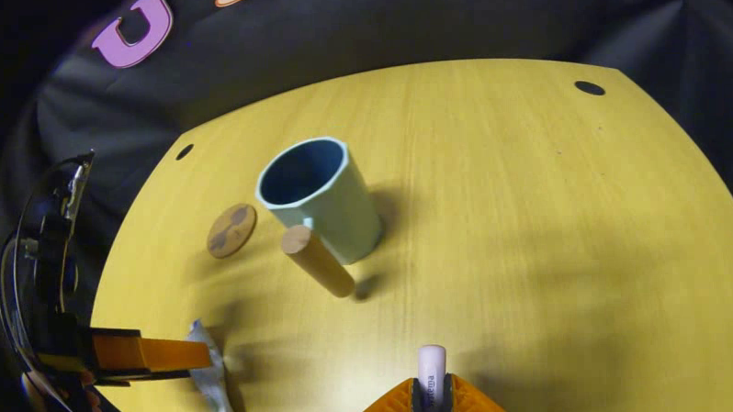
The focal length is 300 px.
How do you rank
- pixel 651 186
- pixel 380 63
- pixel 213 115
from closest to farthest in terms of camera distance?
pixel 651 186 → pixel 380 63 → pixel 213 115

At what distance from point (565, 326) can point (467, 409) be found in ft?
0.45

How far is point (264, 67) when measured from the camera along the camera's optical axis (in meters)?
0.57

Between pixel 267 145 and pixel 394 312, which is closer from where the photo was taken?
pixel 394 312

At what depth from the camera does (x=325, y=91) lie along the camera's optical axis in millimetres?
550

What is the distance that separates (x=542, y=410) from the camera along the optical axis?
0.13m

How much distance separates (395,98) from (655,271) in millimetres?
436

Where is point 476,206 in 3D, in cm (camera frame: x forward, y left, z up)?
(26.6, -10.3, 0.1)

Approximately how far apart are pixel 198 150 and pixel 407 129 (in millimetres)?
480

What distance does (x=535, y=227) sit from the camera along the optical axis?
230 millimetres

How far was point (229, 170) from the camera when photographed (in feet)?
1.51

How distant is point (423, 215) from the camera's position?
0.28 meters

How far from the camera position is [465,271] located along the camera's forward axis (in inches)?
8.89

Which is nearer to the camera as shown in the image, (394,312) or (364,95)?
(394,312)

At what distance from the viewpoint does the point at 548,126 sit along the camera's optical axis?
1.030 feet

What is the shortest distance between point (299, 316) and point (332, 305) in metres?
0.04

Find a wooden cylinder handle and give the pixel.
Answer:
(317, 260)

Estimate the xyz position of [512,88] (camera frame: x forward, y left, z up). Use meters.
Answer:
(0.392, -0.211, 0.223)
